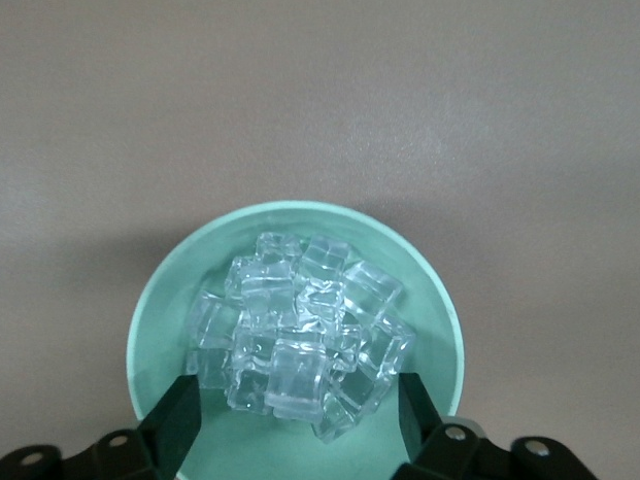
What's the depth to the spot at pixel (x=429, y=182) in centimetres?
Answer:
About 20.4 cm.
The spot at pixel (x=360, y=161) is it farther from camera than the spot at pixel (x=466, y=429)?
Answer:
Yes.
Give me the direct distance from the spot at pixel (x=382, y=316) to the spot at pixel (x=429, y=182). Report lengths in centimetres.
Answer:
About 7.3 cm.
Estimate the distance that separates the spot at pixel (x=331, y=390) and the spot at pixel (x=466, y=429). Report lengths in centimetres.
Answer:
About 9.1 cm.
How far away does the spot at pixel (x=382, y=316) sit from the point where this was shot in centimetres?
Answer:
About 18.2 cm.
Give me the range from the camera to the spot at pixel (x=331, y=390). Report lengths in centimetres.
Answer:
About 18.9 cm.
